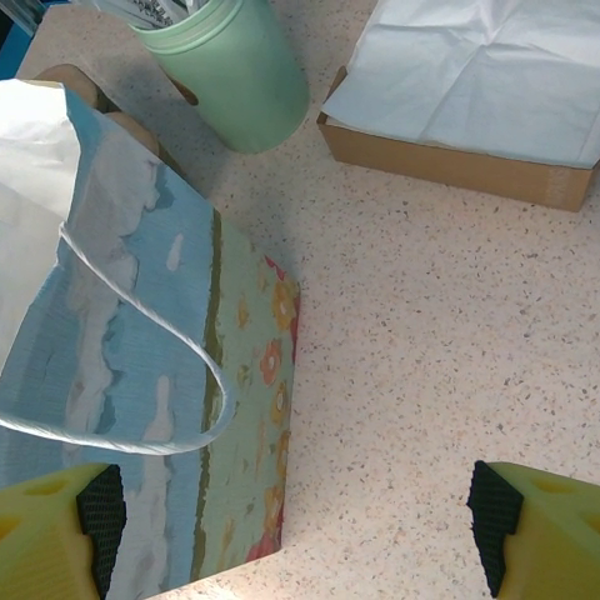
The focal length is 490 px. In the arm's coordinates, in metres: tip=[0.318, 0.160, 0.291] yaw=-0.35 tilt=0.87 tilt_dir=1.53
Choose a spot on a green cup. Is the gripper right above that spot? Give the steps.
Green cup: pixel (229, 59)
Spot straight below the gripper: (434, 486)
Gap right in the picture ≈ -0.111 m
Gap up in the picture ≈ 0.316 m
Picture right, in the arm's axes = (cos(yaw), sin(yaw)) = (cos(-0.35), sin(-0.35)) = (0.939, -0.343)
Picture up, in the arm's axes = (-sin(yaw), cos(yaw)) = (0.343, 0.939)
Move = gap right · picture right + gap up · picture up = -0.111 · (0.939, -0.343) + 0.316 · (0.343, 0.939) = (0.004, 0.335) m
New position = tip + move = (0.318, 0.160) + (0.004, 0.335) = (0.322, 0.495) m
Length of the move = √(0.004² + 0.335²) = 0.335 m
Lined up (within 0.02 m)? 0.335 ≥ 0.02, so no
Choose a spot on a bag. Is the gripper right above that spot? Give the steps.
Bag: pixel (145, 361)
Spot straight below the gripper: (434, 486)
Gap right in the picture ≈ -0.110 m
Gap up in the picture ≈ 0.056 m
Picture right, in the arm's axes = (cos(yaw), sin(yaw)) = (cos(-0.35), sin(-0.35)) = (0.939, -0.343)
Picture up, in the arm's axes = (-sin(yaw), cos(yaw)) = (0.343, 0.939)
Move = gap right · picture right + gap up · picture up = -0.110 · (0.939, -0.343) + 0.056 · (0.343, 0.939) = (-0.084, 0.090) m
New position = tip + move = (0.318, 0.160) + (-0.084, 0.090) = (0.234, 0.250) m
Length of the move = √((-0.084)² + 0.090²) = 0.123 m
Lined up (within 0.02 m)? 0.123 ≥ 0.02, so no
